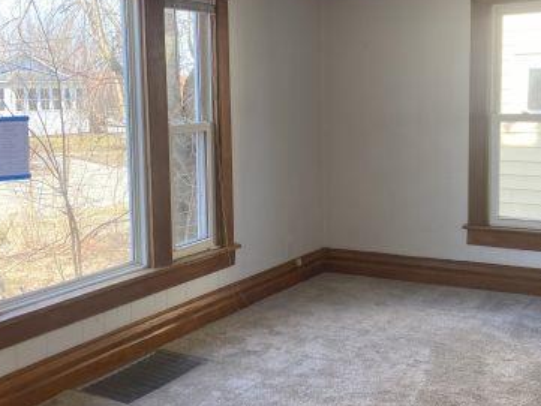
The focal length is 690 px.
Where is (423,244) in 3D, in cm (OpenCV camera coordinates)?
(119, 33, 534)

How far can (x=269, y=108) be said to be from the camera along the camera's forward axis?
5019 millimetres

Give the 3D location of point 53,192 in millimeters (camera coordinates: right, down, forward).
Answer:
(-1098, -56, 3587)

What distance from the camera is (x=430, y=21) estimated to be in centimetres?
506

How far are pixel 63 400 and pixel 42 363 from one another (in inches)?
8.1

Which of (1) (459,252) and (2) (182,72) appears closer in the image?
(2) (182,72)

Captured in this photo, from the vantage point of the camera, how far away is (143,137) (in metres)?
3.97

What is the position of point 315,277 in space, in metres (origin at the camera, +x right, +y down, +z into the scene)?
(0.36, 0.60, 5.58)

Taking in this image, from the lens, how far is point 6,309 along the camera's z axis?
11.0ft

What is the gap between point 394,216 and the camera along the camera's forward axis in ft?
17.9

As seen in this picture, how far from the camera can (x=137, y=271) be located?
403cm

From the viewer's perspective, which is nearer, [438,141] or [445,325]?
[445,325]

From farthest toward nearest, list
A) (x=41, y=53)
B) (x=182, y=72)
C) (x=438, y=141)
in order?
(x=438, y=141) > (x=182, y=72) > (x=41, y=53)

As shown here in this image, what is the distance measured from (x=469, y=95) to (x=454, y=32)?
0.48m

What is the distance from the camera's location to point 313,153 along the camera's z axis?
18.4 ft

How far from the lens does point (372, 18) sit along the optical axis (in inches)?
209

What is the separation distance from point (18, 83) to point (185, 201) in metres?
1.37

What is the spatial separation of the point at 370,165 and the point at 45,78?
282 centimetres

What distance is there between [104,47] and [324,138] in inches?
93.9

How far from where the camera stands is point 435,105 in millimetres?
5134

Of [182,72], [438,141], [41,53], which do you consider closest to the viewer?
[41,53]

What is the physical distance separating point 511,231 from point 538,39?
1.37 m

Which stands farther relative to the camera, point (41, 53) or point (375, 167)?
point (375, 167)
